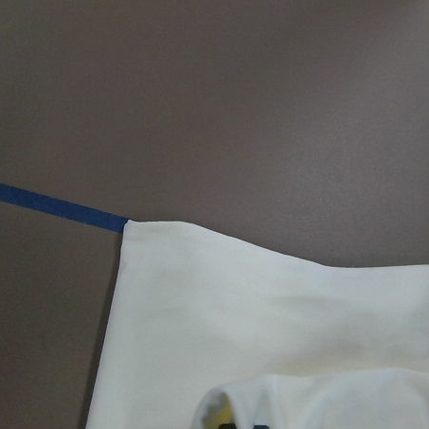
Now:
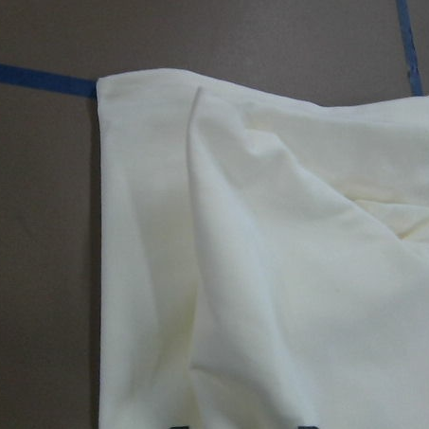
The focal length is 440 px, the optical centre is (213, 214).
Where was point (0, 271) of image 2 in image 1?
[13, 378]
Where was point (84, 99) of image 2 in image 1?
[114, 234]
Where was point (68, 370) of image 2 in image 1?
out of view
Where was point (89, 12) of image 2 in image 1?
[138, 159]
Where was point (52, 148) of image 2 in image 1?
[80, 274]
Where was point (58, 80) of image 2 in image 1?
[98, 215]
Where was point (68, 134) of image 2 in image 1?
[96, 264]
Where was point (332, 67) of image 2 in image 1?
[355, 221]
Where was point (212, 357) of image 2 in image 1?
out of view
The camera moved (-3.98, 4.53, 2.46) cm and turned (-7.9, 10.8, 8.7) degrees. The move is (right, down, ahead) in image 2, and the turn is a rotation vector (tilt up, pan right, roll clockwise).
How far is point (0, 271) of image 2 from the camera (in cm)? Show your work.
In image 1: (13, 378)
Lens distortion: small
Corrected for the turn = (13, 378) rotated by (7.9, -10.8, -8.7) degrees = (-59, 361)
Parallax in y = 361 − 271 = 90 px
Pixels from centre = 361 − 214 = 147 px
Depth = (focal length × move down − pixels from centre × move ahead) ÷ parallax = (440 × 4.53 − 147 × 2.46) ÷ 90 = (1993.2 − 361.62) ÷ 90 = 1631.58 ÷ 90 = 18.1 cm
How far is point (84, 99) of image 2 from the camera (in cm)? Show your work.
In image 1: (114, 234)
Lens distortion: small
Corrected for the turn = (114, 234) rotated by (7.9, -10.8, -8.7) degrees = (22, 195)
Parallax in y = 195 − 99 = 96 px
Pixels from centre = 195 − 214 = -19 px
Depth = (focal length × move down − pixels from centre × move ahead) ÷ parallax = (440 × 4.53 − (-19) × 2.46) ÷ 96 = (1993.2 − (-46.74)) ÷ 96 = 2039.94 ÷ 96 = 21.2 cm
